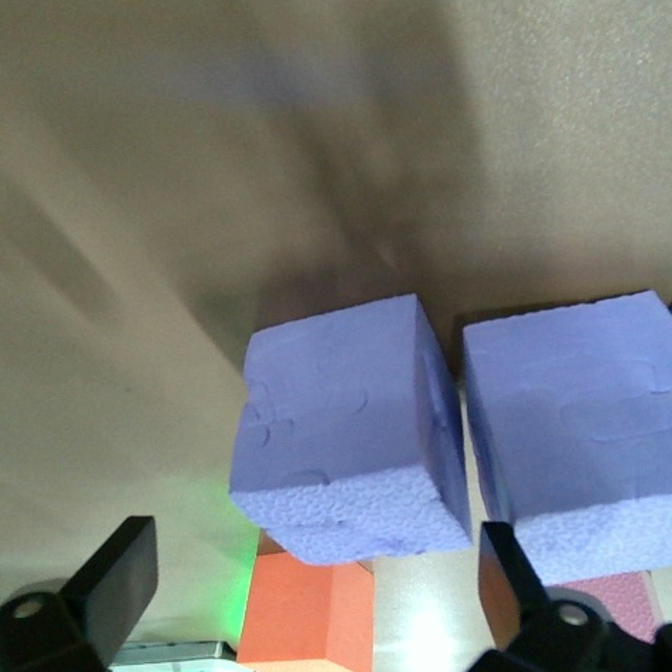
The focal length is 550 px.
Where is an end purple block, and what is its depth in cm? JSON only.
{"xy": [349, 426], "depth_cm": 14.8}
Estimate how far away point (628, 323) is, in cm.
15.9
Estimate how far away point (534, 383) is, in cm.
15.8
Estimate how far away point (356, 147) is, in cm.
13.5
